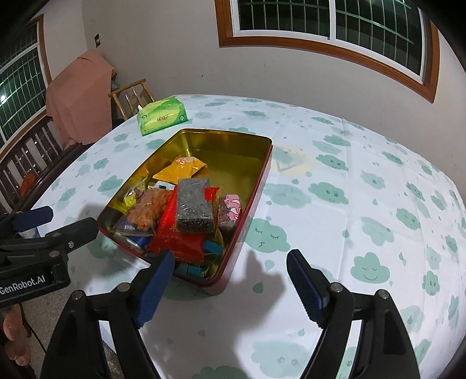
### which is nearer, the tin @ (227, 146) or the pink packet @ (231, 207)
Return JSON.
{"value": "pink packet"}

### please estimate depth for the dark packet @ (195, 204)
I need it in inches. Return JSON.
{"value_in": 6.8}

